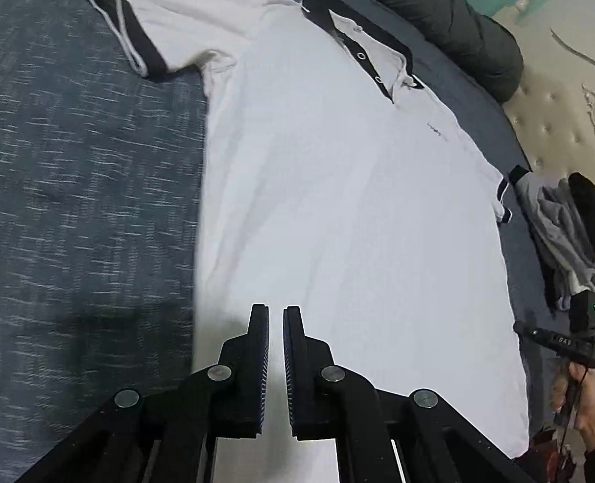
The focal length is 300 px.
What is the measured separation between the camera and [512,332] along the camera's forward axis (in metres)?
0.353

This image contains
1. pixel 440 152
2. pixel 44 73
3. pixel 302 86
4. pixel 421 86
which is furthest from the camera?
pixel 421 86

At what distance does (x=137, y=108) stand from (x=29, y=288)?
4.91 inches

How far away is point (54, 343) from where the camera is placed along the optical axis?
0.321ft

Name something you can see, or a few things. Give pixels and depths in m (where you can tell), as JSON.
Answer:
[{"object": "blue bed cover", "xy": [4, 193]}, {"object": "dark collar", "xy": [369, 27], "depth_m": 0.416}, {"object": "white shirt", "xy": [347, 218], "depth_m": 0.226}]

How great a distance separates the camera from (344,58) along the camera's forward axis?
1.054ft

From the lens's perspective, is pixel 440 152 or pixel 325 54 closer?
pixel 325 54

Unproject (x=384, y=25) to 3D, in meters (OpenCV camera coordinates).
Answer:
(0.211, -0.492, 0.546)

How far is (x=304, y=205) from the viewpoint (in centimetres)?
20.7

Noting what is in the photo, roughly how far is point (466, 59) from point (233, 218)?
1.065 m

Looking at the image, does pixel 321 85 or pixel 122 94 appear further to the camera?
pixel 321 85

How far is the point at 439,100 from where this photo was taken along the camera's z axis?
47.2 cm

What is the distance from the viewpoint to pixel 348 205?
0.763 feet

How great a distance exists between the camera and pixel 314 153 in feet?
0.749

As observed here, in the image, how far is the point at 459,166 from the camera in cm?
41.2

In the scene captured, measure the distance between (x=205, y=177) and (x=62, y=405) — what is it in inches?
5.79

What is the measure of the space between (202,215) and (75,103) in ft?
0.358

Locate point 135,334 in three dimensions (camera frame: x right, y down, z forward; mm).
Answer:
(-77, 46, 127)
